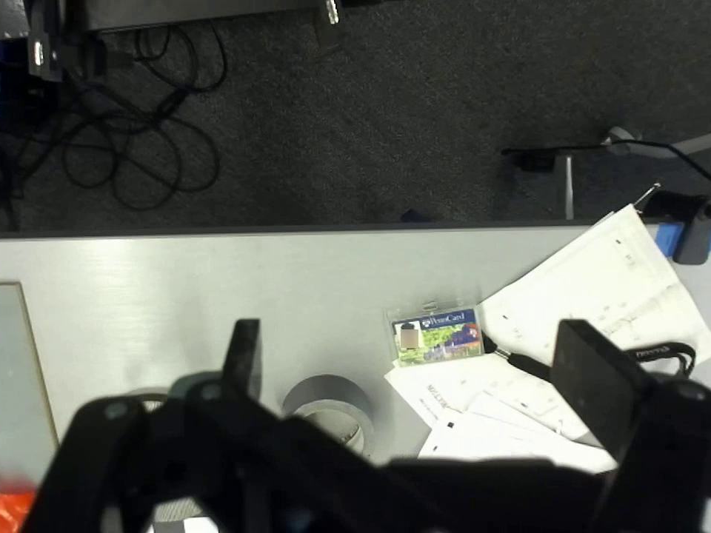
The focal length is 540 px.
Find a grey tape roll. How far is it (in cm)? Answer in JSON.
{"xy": [325, 398], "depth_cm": 54.9}
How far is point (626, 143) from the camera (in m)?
1.13
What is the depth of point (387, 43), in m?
1.17
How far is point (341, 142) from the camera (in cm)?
124.2
